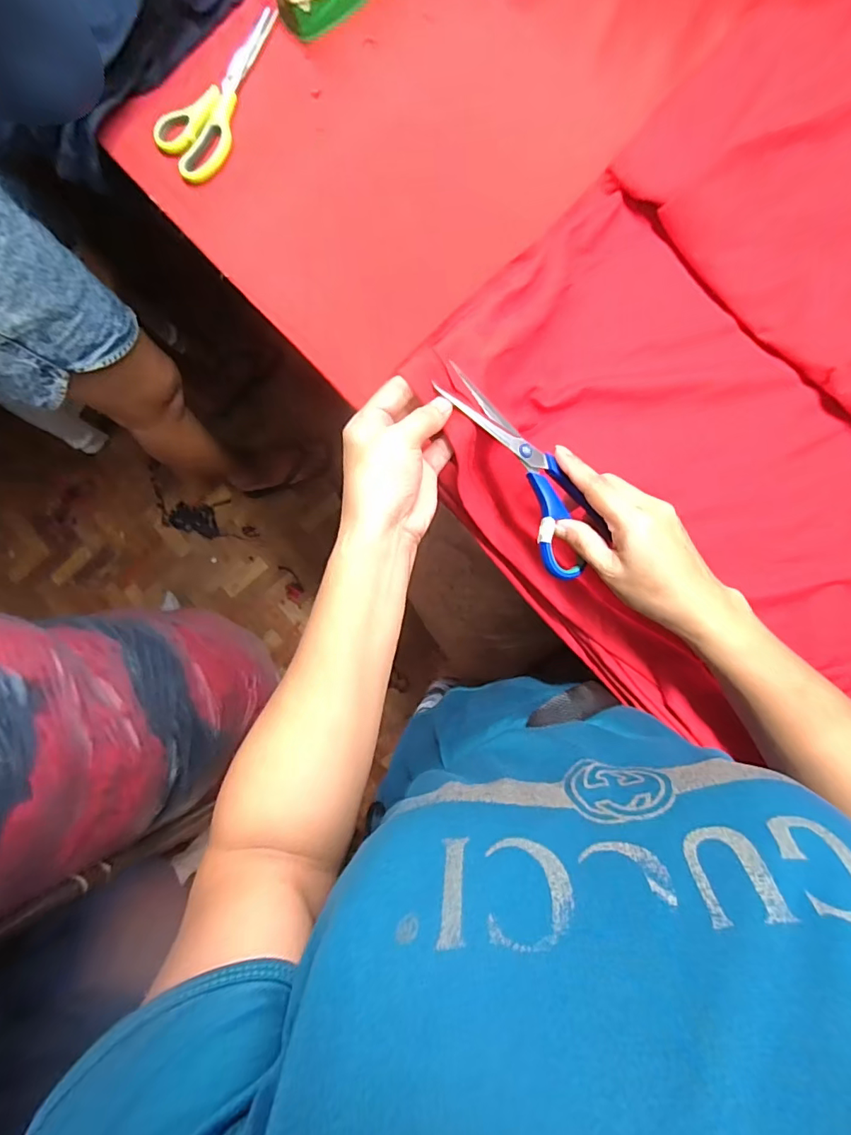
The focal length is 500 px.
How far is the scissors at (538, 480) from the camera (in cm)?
35.8
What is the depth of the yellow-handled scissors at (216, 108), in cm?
51.3
